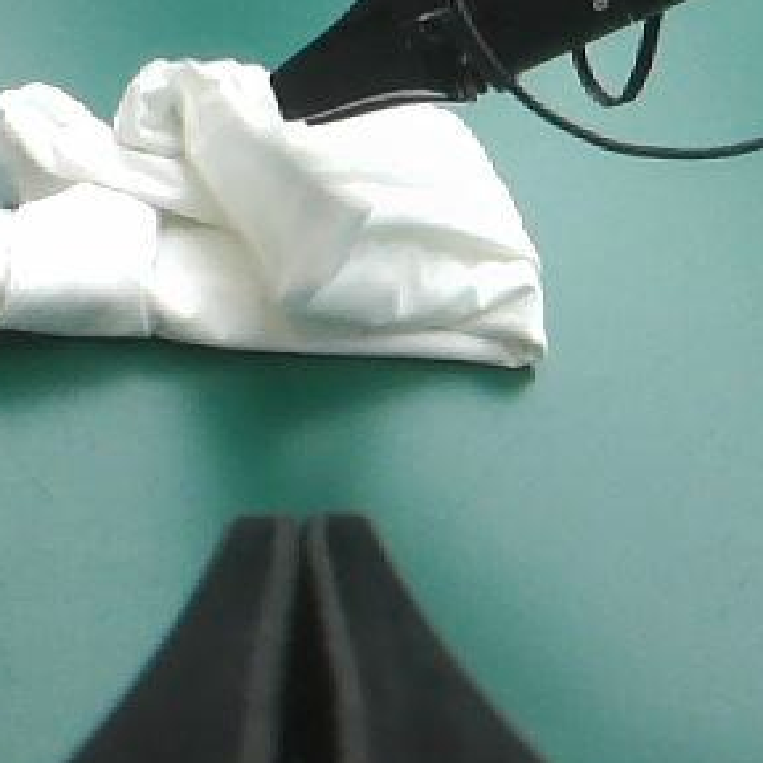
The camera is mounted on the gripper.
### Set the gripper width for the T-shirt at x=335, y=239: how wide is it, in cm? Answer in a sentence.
From the image, the width of the T-shirt at x=335, y=239 is estimated at 13.7 centimeters.

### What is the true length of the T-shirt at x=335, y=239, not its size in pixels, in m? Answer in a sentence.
The true length of the T-shirt at x=335, y=239, not its pixel size, is 0.248 meters.

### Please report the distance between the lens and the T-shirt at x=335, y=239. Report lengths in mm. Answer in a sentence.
The T-shirt at x=335, y=239 has a depth from the camera of 574 millimeters.

